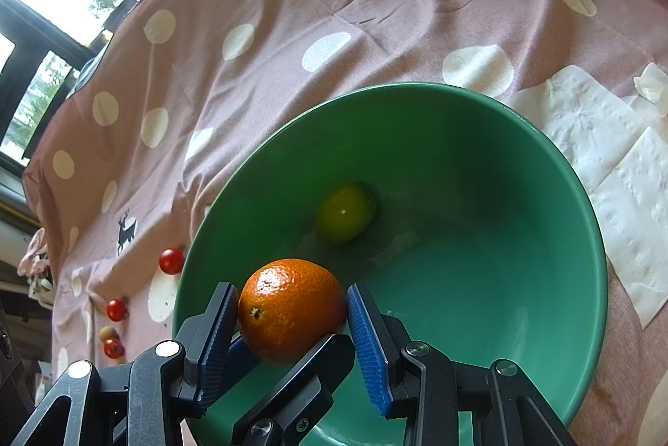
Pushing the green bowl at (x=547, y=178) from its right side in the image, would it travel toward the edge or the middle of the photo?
the middle
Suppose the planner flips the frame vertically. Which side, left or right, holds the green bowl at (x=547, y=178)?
right
